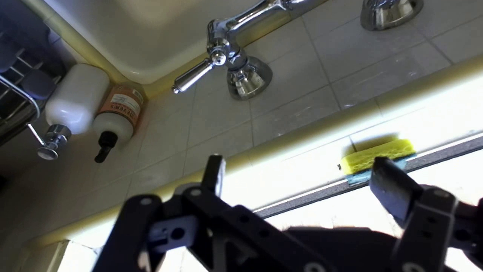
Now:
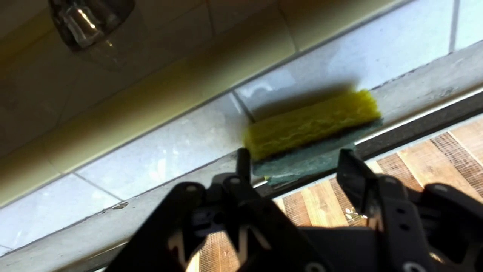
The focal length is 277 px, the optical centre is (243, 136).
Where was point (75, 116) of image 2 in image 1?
[264, 142]
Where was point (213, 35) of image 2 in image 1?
[340, 109]
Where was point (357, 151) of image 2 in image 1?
[408, 165]
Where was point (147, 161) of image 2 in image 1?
[296, 166]
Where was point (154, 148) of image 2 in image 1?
[303, 160]
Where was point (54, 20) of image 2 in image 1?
[231, 84]
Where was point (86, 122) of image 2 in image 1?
[272, 146]
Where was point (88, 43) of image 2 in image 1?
[248, 96]
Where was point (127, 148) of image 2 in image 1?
[290, 159]
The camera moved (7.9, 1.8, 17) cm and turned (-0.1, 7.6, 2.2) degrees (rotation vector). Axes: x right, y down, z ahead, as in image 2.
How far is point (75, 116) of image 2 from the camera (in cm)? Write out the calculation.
Same point in image 1: (264, 142)
Lens distortion: small
With the camera's turn undone = (264, 142) rotated by (0.1, -7.6, -2.2) degrees = (227, 141)
Parallax in x = 227 - 75 = 152 px
Pixels from centre = 227 - 243 = -16 px
Depth = (focal length * move right - pixels from centre * move ahead) / parallax = (277 * 7.9 - (-16) * 17) / 152 = (2188.3 - (-272)) / 152 = 2460.3 / 152 = 16.2 cm
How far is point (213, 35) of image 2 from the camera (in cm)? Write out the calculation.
Same point in image 1: (340, 109)
Lens distortion: small
With the camera's turn undone = (340, 109) rotated by (0.1, -7.6, -2.2) degrees = (299, 107)
Parallax in x = 299 - 213 = 86 px
Pixels from centre = 299 - 243 = 56 px
Depth = (focal length * move right - pixels from centre * move ahead) / parallax = (277 * 7.9 - 56 * 17) / 86 = (2188.3 - 952) / 86 = 1236.3 / 86 = 14.4 cm
